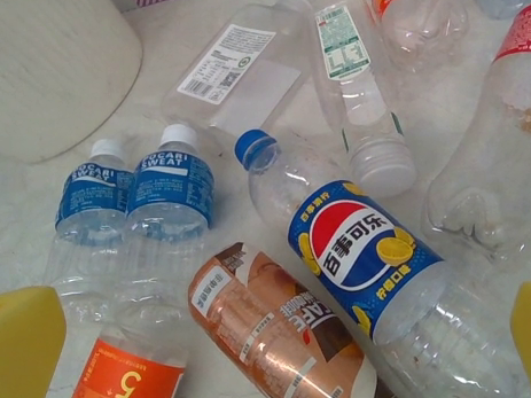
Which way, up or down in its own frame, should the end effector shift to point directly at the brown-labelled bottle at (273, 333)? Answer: down
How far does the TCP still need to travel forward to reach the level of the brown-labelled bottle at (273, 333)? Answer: ~96 mm
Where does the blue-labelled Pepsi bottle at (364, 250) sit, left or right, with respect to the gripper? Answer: right
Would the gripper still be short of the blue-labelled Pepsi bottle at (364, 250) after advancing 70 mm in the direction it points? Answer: yes
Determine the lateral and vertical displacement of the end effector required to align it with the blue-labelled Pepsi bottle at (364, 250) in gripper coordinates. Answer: right: 42 mm, down: 84 mm
